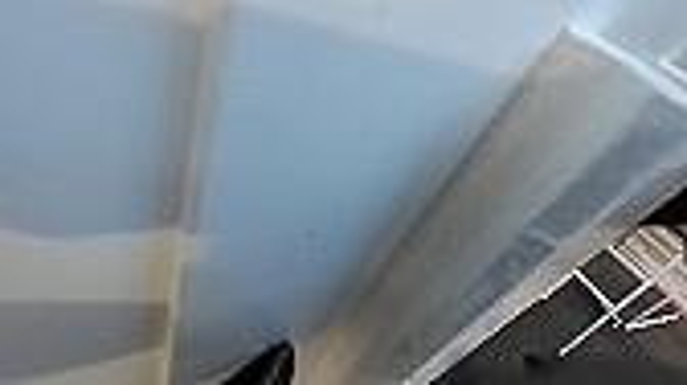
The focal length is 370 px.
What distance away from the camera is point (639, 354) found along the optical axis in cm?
162.3

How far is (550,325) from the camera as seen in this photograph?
1582mm

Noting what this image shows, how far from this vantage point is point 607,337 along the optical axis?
1.634m

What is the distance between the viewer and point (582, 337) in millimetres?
1579

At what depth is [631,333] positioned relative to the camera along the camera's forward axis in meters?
1.702

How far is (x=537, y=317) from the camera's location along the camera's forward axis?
1591mm
